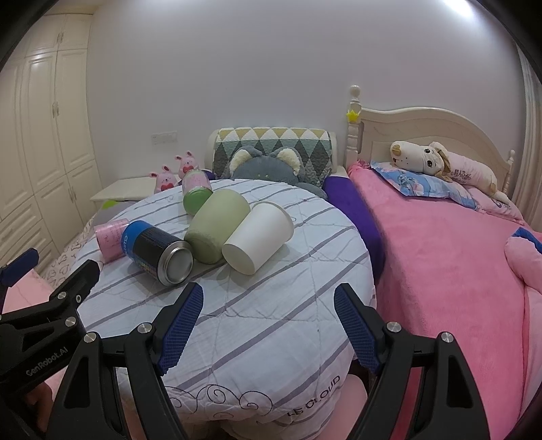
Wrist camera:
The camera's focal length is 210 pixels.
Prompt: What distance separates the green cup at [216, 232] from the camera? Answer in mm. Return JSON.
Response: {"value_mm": 270}

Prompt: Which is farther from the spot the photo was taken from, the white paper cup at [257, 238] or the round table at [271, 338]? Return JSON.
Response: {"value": "white paper cup"}

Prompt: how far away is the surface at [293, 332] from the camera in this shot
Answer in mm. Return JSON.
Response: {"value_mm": 193}

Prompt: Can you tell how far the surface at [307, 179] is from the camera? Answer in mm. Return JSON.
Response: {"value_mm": 1043}

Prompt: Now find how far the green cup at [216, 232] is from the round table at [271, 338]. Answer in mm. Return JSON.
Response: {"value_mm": 151}

